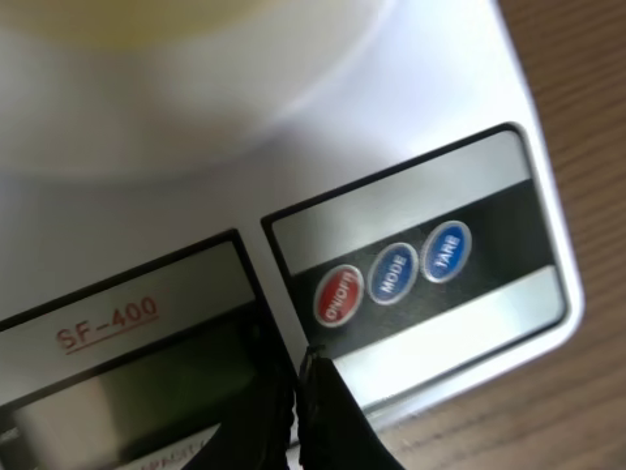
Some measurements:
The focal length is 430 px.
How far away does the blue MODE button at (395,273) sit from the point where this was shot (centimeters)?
10.2 cm
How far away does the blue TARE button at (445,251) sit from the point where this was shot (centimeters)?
10.4 cm
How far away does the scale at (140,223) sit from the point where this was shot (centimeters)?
9.0 cm
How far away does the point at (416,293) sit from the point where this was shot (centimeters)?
10.4 cm
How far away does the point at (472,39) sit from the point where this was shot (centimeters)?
10.2 cm
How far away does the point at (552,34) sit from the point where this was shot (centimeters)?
13.0 cm
